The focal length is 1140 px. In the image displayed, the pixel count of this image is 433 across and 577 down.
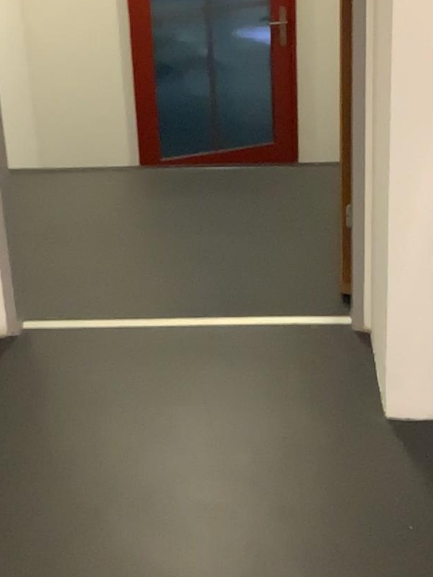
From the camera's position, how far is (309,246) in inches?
138

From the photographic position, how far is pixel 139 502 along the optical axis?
93.0 inches

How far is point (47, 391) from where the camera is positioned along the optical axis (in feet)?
9.11

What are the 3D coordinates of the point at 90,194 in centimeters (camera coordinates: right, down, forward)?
(-45, -34, 404)

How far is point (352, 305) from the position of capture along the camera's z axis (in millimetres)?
2924

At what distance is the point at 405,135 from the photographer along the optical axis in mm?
2439

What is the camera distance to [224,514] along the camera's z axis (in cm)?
232

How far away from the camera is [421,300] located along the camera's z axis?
253 centimetres

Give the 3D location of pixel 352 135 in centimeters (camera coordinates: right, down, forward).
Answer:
(32, -36, 268)

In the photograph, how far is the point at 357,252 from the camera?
9.07 ft

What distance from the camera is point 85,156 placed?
4.94 m
